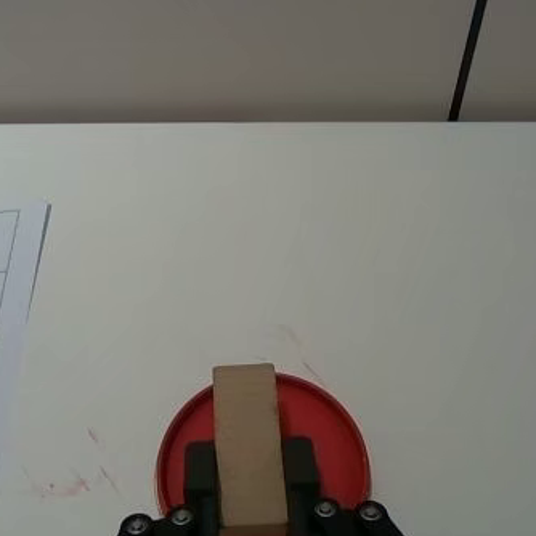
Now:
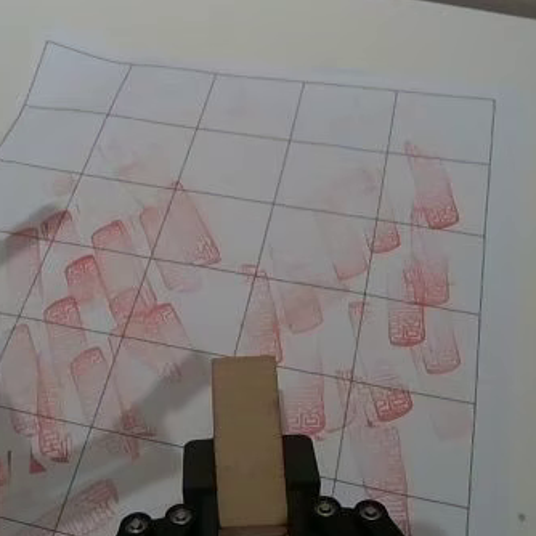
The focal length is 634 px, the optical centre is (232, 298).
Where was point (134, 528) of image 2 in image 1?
on the gripper
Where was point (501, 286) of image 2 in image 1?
out of view
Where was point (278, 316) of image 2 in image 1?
out of view
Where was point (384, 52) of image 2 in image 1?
out of view
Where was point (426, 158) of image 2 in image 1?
out of view
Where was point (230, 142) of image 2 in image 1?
out of view
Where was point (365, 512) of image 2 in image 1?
on the gripper
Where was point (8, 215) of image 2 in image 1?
out of view
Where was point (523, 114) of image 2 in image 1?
[44, 220]
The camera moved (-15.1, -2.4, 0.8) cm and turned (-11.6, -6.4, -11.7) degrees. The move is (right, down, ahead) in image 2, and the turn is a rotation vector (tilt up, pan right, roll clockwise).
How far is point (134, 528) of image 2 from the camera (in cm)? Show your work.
Match in image 1: it moves with the camera, so can't triangulate
Estimated depth ≈ 14.6 cm
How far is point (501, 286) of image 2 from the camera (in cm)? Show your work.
Match in image 1: out of view, so can't triangulate
Estimated depth ≈ 22.1 cm
